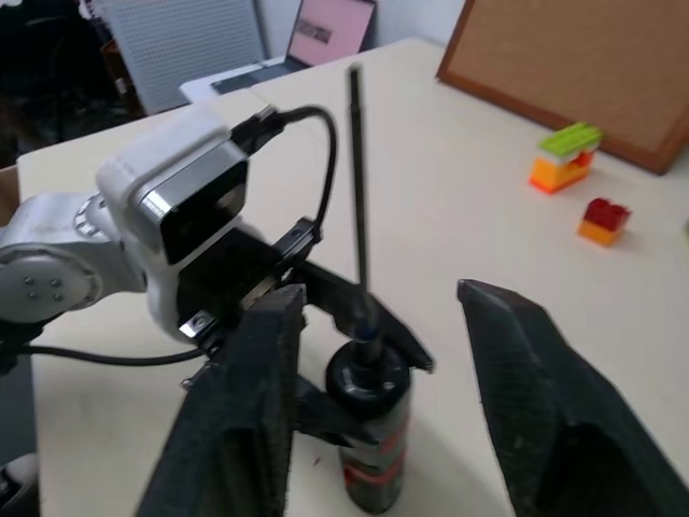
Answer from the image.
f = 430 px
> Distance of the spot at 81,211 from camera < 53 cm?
yes
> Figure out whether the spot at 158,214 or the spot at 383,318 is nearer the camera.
spot at 158,214
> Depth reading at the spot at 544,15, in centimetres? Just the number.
56.0
